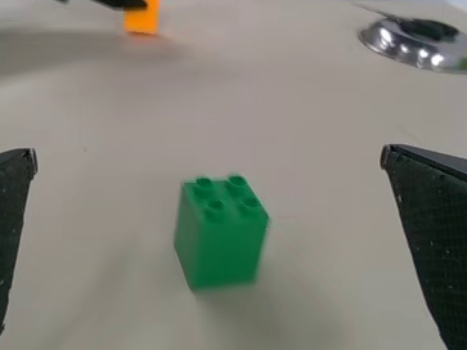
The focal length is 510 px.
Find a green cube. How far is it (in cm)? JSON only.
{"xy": [221, 229], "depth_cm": 21.4}
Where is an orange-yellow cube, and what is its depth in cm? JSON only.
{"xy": [143, 7], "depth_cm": 49.3}
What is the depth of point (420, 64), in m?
0.541
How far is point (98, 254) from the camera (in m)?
0.247
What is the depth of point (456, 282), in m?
0.078
